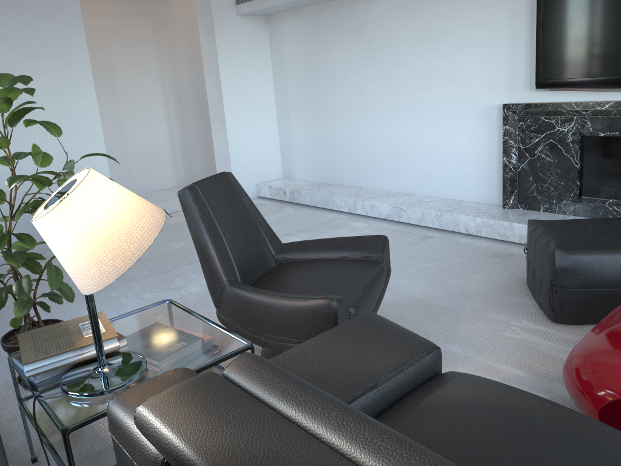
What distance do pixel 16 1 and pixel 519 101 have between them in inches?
152

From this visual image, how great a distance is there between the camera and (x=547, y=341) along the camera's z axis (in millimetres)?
2353

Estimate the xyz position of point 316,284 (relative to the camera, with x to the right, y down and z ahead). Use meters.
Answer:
(0.03, 0.31, 2.27)

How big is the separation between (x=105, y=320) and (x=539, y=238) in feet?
6.66

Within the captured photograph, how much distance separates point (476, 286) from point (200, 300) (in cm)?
159

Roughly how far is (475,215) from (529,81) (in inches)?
39.2

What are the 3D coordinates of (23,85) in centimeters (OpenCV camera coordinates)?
(-227, -99, 426)

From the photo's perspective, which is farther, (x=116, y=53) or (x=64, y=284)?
(x=116, y=53)

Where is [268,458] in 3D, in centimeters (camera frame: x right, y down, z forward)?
(-7, 40, 88)

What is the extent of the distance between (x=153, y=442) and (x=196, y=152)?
6345 mm

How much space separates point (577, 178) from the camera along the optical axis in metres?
3.58

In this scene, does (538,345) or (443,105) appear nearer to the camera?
(538,345)

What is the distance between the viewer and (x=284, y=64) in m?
5.64

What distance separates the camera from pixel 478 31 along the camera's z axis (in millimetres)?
3917

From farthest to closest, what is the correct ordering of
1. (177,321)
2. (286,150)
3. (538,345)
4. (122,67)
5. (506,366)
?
(122,67)
(286,150)
(538,345)
(506,366)
(177,321)

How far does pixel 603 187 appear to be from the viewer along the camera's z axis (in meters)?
3.51

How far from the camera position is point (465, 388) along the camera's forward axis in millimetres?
1463

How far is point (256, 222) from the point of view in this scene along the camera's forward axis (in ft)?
8.45

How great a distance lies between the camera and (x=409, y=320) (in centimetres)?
266

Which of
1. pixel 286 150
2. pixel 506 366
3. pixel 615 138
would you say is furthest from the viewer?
pixel 286 150

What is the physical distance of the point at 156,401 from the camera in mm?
1074

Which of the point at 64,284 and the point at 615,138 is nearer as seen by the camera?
the point at 64,284

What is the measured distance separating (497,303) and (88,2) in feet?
18.0
